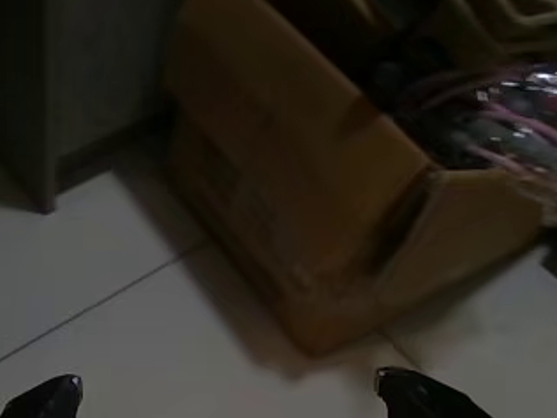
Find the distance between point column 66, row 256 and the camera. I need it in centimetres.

About 90.3 centimetres

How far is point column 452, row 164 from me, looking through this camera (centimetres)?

About 74.4 centimetres

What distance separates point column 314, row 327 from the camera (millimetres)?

About 850 millimetres

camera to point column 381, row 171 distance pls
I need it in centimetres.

About 70.5 centimetres

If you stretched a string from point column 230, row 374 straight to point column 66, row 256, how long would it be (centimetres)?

About 26.2 centimetres

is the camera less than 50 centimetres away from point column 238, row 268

No

